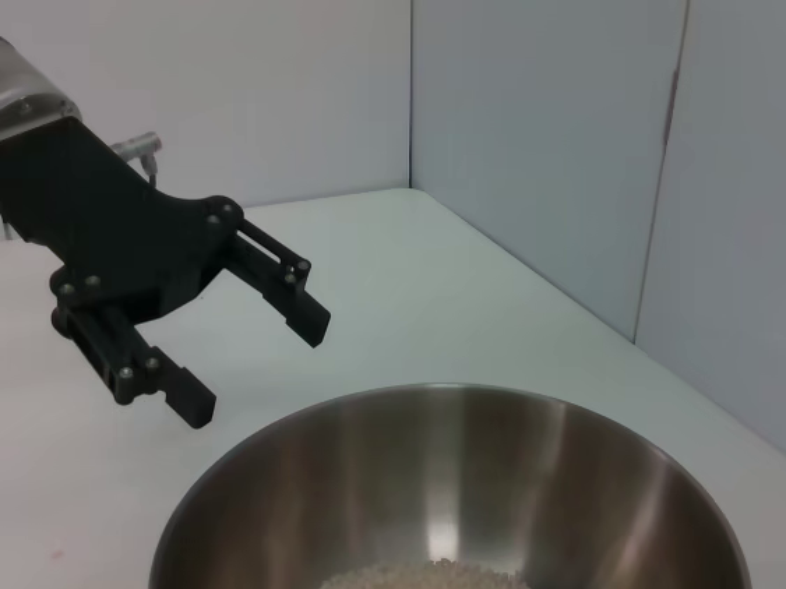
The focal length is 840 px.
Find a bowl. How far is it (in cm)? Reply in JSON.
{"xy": [528, 485], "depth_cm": 40.6}
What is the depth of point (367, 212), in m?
0.85
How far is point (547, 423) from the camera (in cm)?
40.0
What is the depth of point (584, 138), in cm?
63.8
